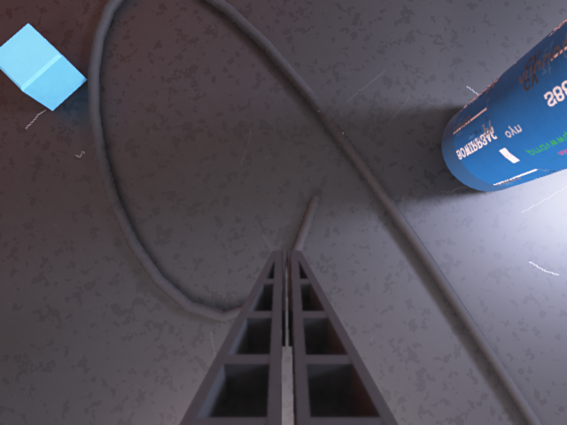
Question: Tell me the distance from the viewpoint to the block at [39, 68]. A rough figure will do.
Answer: 188 mm

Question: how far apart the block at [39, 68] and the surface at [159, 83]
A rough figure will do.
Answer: 60 mm

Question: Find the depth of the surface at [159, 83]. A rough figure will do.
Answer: 216 mm

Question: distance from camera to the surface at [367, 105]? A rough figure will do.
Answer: 214 mm

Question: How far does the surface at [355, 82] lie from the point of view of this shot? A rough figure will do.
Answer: 216 mm

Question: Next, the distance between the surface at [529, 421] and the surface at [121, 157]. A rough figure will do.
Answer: 262 mm

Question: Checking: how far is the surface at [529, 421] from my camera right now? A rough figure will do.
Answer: 185 mm

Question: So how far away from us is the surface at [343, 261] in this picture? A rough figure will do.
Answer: 201 mm

